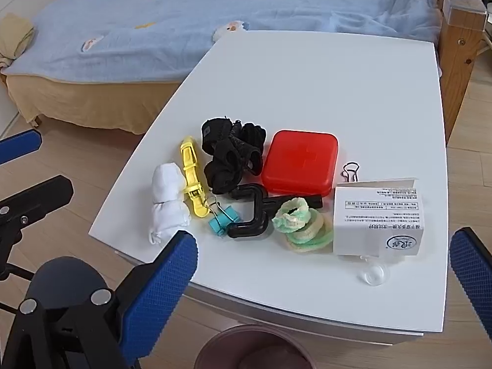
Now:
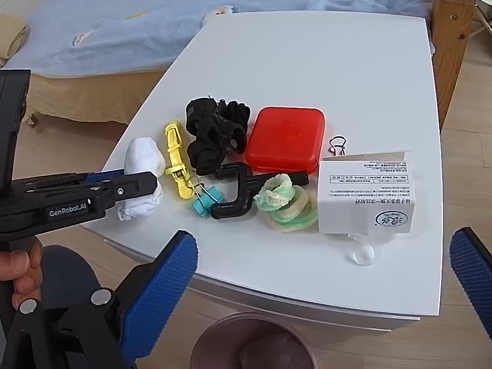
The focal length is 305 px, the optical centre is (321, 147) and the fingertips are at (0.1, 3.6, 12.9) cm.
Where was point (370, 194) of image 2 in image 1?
[383, 219]
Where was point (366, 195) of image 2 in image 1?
[379, 221]
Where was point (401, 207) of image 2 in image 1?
[411, 232]
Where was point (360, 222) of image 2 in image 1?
[373, 245]
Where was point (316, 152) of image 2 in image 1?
[330, 177]
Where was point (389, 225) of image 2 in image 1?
[399, 249]
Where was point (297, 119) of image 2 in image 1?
[311, 143]
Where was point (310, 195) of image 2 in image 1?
[324, 217]
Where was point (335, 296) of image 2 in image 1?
[340, 311]
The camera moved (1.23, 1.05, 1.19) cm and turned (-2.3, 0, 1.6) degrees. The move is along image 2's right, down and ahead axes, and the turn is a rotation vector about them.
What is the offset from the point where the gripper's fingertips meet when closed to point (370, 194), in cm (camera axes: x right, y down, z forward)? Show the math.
Match in image 1: (383, 219)
Lens distortion: too large to triangulate
Depth ≈ 19.3 cm
Right of the camera = (x − centre x) × depth / focal length = (370 − 321) × 19.3 / 305 = 3.1 cm
Down from the camera = (y − centre y) × depth / focal length = (194 − 147) × 19.3 / 305 = 3.0 cm
From the fingertips = (right, down, depth) − fingertips = (3.1, 3.0, 19.3) − (0.1, 3.6, 12.9) = (3.0, -0.6, 6.4) cm
Would closing now pinch that exact spot? no
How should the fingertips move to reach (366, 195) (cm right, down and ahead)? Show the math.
Match in image 1: (379, 221)
Lens distortion: too large to triangulate
Depth ≈ 19.3 cm
Right of the camera = (x − centre x) × depth / focal length = (366 − 321) × 19.3 / 305 = 2.8 cm
Down from the camera = (y − centre y) × depth / focal length = (195 − 147) × 19.3 / 305 = 3.0 cm
From the fingertips = (right, down, depth) − fingertips = (2.8, 3.0, 19.3) − (0.1, 3.6, 12.9) = (2.7, -0.6, 6.4) cm
Would closing now pinch that exact spot? no
